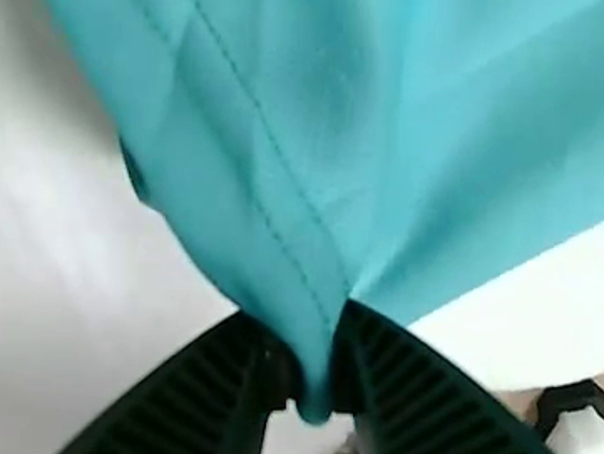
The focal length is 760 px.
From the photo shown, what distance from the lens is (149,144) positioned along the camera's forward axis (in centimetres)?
13.1

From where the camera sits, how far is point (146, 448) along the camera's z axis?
0.310ft

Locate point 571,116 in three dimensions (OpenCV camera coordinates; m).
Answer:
(0.059, -0.024, 0.163)

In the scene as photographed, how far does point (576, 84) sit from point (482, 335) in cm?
7.9

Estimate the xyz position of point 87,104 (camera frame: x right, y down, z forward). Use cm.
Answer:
(-4.6, -2.6, 16.4)

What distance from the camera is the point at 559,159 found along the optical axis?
6.50 inches

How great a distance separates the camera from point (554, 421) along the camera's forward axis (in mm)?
226

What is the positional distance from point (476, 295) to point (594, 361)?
0.152 feet

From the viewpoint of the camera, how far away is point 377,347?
11.6 centimetres

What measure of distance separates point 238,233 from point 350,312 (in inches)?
0.92

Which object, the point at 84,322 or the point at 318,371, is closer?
the point at 318,371

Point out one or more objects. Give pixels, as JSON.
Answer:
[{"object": "teal shirt", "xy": [405, 59]}]

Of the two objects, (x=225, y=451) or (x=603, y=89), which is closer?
(x=225, y=451)

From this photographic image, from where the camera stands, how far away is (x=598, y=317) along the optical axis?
208 mm

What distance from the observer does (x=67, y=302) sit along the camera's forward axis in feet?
0.645

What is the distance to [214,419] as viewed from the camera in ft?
0.329

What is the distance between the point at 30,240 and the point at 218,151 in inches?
2.96

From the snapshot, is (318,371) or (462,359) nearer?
(318,371)
